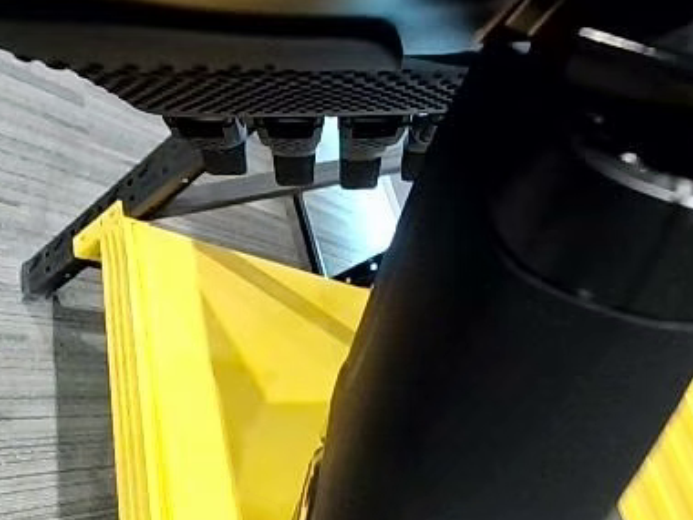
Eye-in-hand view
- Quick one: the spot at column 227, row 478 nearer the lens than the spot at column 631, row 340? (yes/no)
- No
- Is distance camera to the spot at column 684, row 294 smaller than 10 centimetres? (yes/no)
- Yes
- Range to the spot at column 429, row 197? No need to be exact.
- 7 centimetres
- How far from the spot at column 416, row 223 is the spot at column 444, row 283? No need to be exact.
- 1 centimetre
